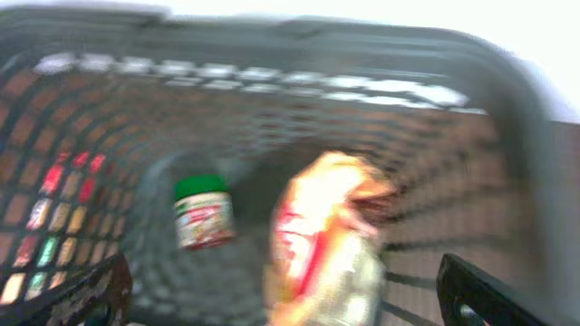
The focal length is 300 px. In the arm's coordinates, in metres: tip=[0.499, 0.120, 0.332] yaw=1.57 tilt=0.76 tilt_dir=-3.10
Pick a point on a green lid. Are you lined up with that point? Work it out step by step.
Green lid: at (202, 184)
Going straight down, the gripper lands at: (295, 264)
Gap right in the picture ≈ -0.120 m
Gap up in the picture ≈ 0.095 m
Picture right, in the arm's axes = (cos(yaw), sin(yaw)) = (cos(1.57), sin(1.57)) = (0.001, 1.000)
Picture up, in the arm's axes = (-sin(yaw), cos(yaw)) = (-1.000, 0.001)
Move = gap right × picture right + gap up × picture up = -0.120 × (0.001, 1.000) + 0.095 × (-1.000, 0.001) = (-0.095, -0.120) m
New position = tip + move = (0.499, 0.120) + (-0.095, -0.120) = (0.404, 0.000) m
Distance to move = √((-0.095)² + (-0.120)²) = 0.153 m
Lined up (within 0.02 m)? 0.153 ≥ 0.02, so no
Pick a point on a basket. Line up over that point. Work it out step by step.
Basket: at (168, 98)
Going straight down, the gripper lands at: (295, 264)
Gap right in the picture ≈ -0.128 m
Gap up in the picture ≈ 0.158 m
Picture right, in the arm's axes = (cos(yaw), sin(yaw)) = (cos(1.57), sin(1.57)) = (0.001, 1.000)
Picture up, in the arm's axes = (-sin(yaw), cos(yaw)) = (-1.000, 0.001)
Move = gap right × picture right + gap up × picture up = -0.128 × (0.001, 1.000) + 0.158 × (-1.000, 0.001) = (-0.158, -0.128) m
New position = tip + move = (0.499, 0.120) + (-0.158, -0.128) = (0.341, -0.008) m
Distance to move = √((-0.158)² + (-0.128)²) = 0.203 m
Lined up before the move (within 0.02 m)? 0.203 ≥ 0.02, so no
